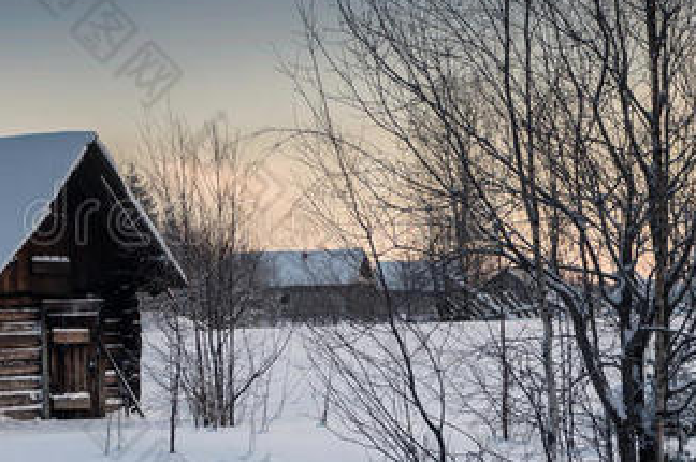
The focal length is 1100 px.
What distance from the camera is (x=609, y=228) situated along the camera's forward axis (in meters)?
7.30

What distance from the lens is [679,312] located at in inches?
298

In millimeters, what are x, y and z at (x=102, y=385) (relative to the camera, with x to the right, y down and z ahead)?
(-4496, 2831, 19883)

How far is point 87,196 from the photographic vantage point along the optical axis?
64.0 feet

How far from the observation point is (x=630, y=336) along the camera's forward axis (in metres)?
7.25

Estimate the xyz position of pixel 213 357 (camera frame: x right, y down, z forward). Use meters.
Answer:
(-2.36, 2.23, 19.21)

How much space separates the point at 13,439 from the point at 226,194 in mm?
5515

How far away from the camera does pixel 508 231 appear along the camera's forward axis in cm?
741

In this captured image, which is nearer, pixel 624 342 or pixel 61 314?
pixel 624 342

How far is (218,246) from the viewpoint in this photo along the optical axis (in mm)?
19079

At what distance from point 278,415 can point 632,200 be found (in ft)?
45.0

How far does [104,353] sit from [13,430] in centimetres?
316

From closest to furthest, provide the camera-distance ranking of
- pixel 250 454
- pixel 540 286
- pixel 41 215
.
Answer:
pixel 540 286 → pixel 250 454 → pixel 41 215

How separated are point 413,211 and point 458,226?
34 centimetres

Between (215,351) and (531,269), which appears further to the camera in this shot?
(215,351)

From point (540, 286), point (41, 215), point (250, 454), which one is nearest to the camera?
point (540, 286)

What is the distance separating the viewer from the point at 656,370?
7236 mm

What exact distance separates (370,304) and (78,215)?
38.7ft

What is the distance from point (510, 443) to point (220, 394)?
5.19m

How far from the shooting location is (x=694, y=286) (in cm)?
749

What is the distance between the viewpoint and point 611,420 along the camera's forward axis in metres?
7.39

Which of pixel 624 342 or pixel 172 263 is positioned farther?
pixel 172 263

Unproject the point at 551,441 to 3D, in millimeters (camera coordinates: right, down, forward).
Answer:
(1343, 1398, 7440)
